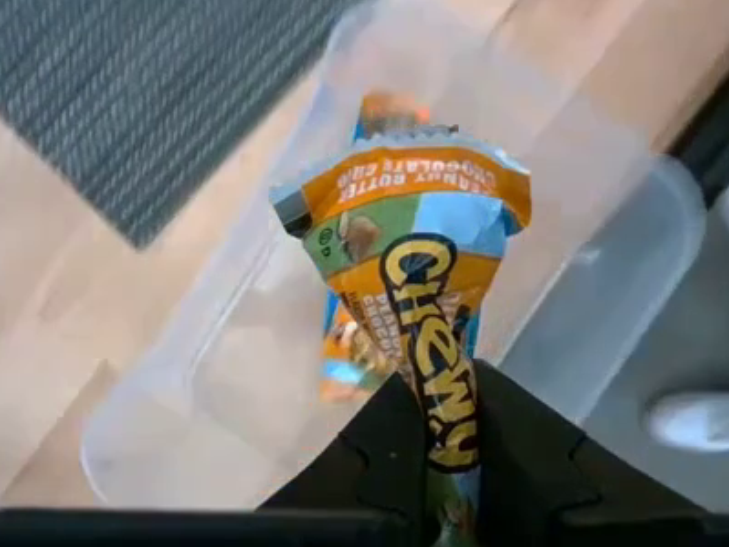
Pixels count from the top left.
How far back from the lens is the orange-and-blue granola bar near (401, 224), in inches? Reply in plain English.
Seen from the camera, the orange-and-blue granola bar near (401, 224) lies at a depth of 3.5 inches.

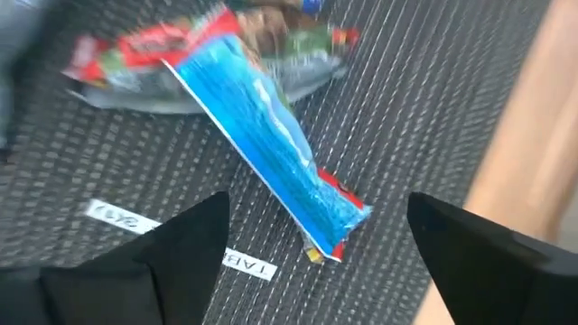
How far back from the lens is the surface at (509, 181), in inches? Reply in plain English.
Seen from the camera, the surface at (509, 181) lies at a depth of 7.4 inches.

